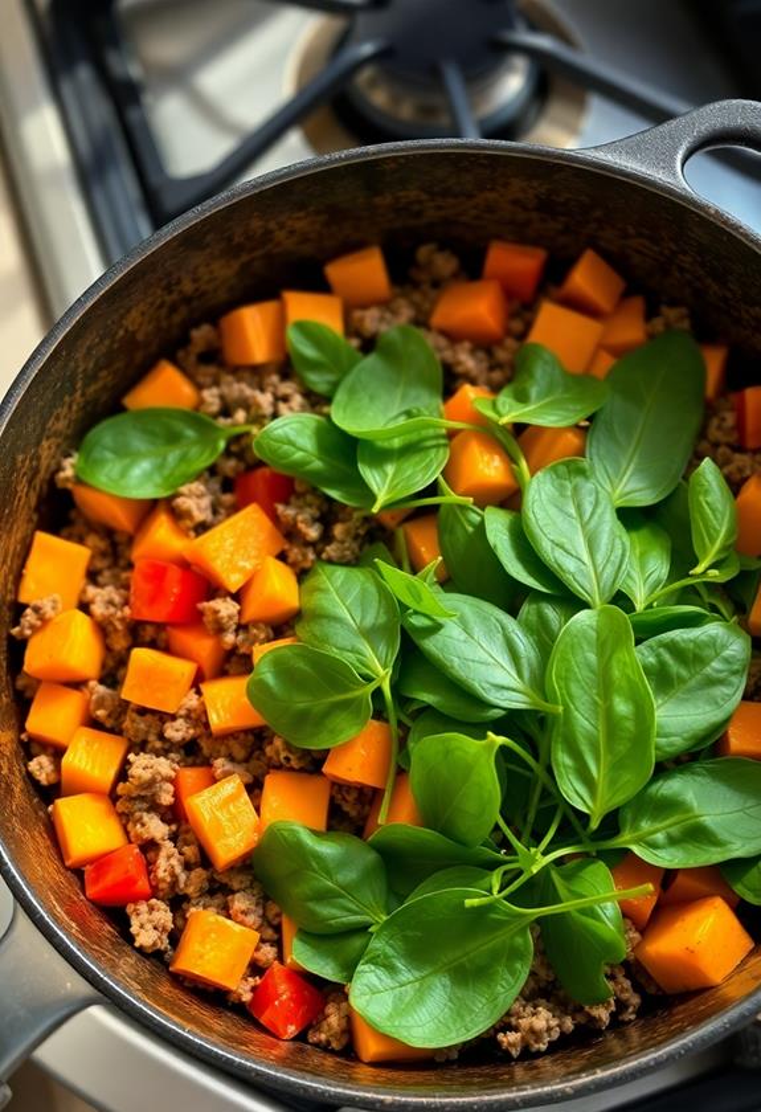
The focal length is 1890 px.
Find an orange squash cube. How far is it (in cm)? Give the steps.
Pixel: (236, 547)
Edge pixels: (199, 569), (271, 524)
Size in pixels = √((271 − 199)² + (569 − 524)²) = 85 px
Real size ≈ 2.4 cm
Distance from the camera = focal length × real size / size in pixels = 1890 × 2.4 / 85 = 53.4 cm
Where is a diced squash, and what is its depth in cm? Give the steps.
Pixel: (694, 945)
Edge pixels: (642, 964), (743, 927)
Size in pixels = √((743 − 642)² + (964 − 927)²) = 108 px
Real size ≈ 2.8 cm
Distance from the camera = focal length × real size / size in pixels = 1890 × 2.8 / 108 = 49.0 cm
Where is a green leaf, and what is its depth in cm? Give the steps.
Pixel: (601, 712)
Edge pixels: (598, 609), (598, 824)
Size in pixels = 824 − 609 = 215 px
Real size ≈ 5.5 cm
Distance from the camera = focal length × real size / size in pixels = 1890 × 5.5 / 215 = 48.3 cm
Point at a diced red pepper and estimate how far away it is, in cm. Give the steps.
Pixel: (285, 1002)
Edge pixels: (261, 980), (309, 1023)
Size in pixels = √((309 − 261)² + (1023 − 980)²) = 64 px
Real size ≈ 1.7 cm
Distance from the camera = focal length × real size / size in pixels = 1890 × 1.7 / 64 = 50.2 cm
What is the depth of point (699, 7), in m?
0.676
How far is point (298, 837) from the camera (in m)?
0.495
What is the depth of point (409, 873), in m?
0.498
